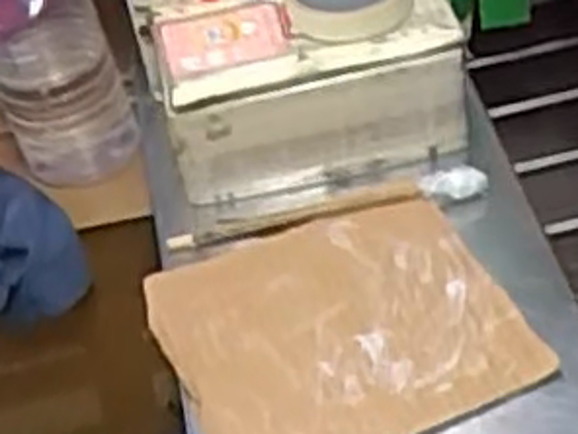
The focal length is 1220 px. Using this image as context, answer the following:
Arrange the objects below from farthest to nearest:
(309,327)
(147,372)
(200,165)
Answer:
1. (147,372)
2. (200,165)
3. (309,327)

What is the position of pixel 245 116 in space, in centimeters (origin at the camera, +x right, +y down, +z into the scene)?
(-2.8, -6.5, 79.0)

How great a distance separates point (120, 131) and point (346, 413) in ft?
1.459

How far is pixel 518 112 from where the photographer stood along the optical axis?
3.097 ft

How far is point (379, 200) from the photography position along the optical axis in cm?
80.2

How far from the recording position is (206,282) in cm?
76.8

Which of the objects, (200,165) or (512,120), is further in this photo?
(512,120)

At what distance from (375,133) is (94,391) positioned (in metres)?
0.476

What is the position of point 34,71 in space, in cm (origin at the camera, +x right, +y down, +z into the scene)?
(-18.7, -10.8, 92.0)

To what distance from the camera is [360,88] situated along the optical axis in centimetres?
78.7

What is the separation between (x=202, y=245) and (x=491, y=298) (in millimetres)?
193

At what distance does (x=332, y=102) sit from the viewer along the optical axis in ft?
2.595

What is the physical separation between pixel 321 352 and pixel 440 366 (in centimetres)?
7.1

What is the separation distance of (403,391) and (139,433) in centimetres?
53.2

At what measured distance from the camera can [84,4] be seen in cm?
97.6

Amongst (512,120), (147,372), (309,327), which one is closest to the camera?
(309,327)

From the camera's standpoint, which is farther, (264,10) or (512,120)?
(512,120)

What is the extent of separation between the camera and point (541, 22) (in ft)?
3.311

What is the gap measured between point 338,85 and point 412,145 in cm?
7.2

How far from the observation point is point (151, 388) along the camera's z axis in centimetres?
110.7

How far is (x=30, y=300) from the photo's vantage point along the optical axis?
0.949m

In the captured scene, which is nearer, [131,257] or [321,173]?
[321,173]

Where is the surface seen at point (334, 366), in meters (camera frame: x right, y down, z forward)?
(0.027, 0.086, 0.706)
